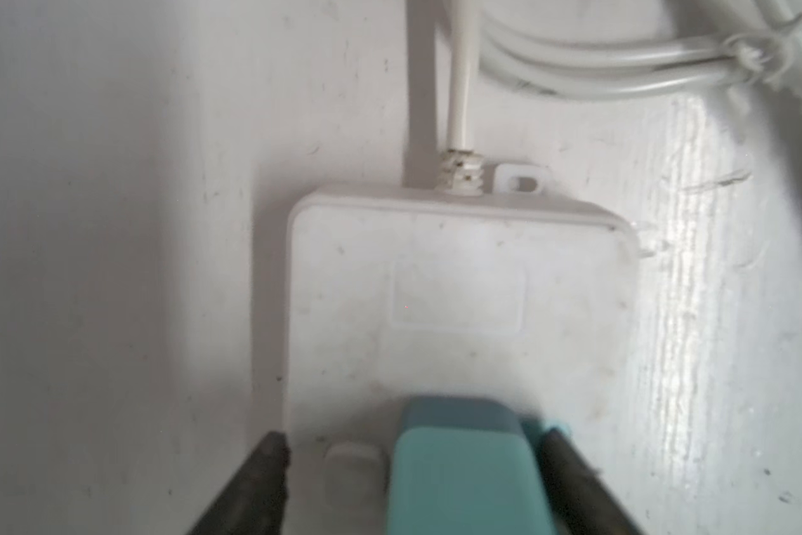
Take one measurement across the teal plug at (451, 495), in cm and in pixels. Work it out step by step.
Actual span ≈ 2.7 cm
Opposite edges: (387, 495), (547, 495)
Span in the image = 547 - 387 = 160 px
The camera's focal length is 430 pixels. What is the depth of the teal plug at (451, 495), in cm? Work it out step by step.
Depth = focal length · actual span / span in the image = 430 · 2.7 / 160 = 7.3 cm
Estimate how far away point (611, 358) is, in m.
0.095
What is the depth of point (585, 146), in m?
0.118
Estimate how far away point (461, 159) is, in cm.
10.7
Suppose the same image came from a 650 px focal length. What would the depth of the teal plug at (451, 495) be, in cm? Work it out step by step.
Depth = focal length · actual span / span in the image = 650 · 2.7 / 160 = 11.0 cm
